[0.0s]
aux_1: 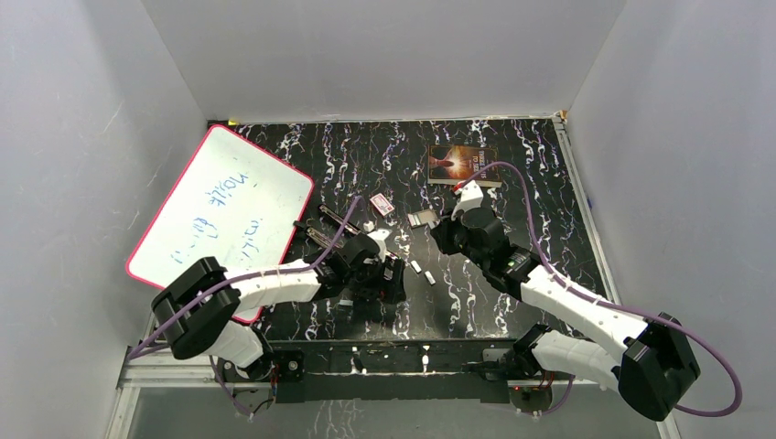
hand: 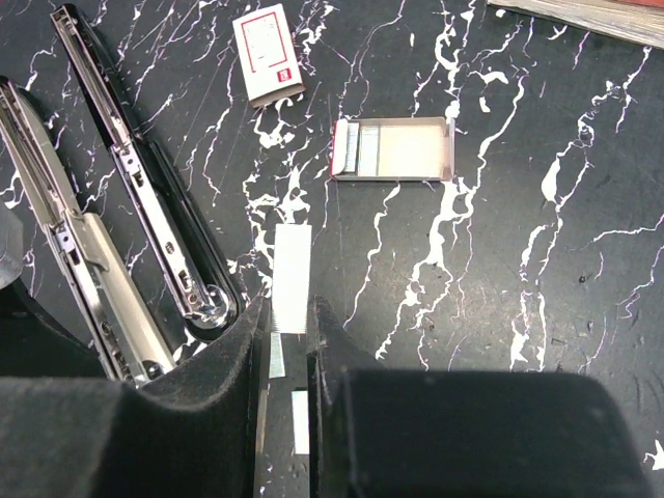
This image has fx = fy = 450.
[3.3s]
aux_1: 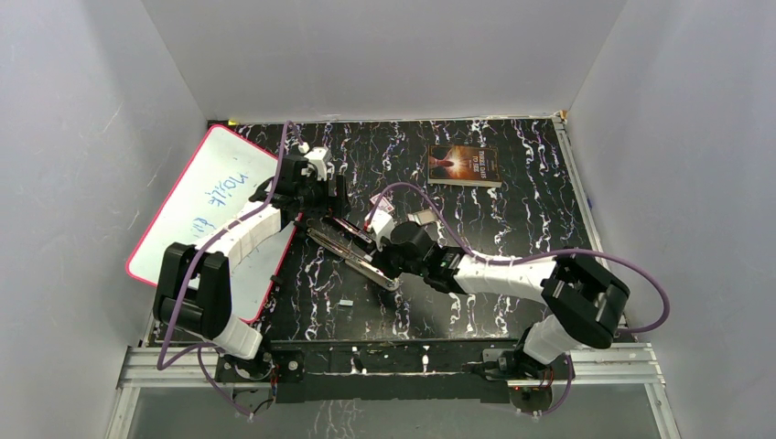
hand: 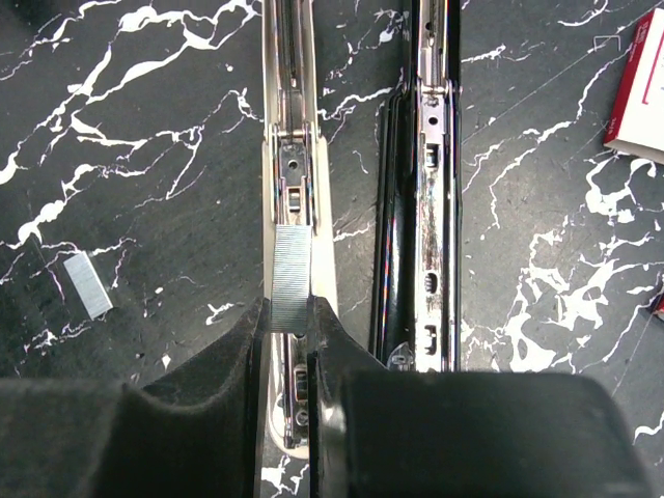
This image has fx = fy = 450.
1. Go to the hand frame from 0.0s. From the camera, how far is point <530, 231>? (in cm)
27.0 cm
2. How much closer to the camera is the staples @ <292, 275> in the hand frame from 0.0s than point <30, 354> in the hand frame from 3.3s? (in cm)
6.4 cm
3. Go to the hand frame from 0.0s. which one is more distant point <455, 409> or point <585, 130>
point <585, 130>
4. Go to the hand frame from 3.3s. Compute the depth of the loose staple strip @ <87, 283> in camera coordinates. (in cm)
21.2 cm
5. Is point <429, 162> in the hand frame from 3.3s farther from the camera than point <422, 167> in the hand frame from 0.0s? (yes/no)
no
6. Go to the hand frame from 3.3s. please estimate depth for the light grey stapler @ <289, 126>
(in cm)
20.3 cm
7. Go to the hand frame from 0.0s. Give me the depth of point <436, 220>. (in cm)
28.1 cm
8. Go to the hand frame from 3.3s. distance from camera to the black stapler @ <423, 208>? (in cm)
19.4 cm
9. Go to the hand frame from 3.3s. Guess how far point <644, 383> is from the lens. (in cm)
21.4 cm
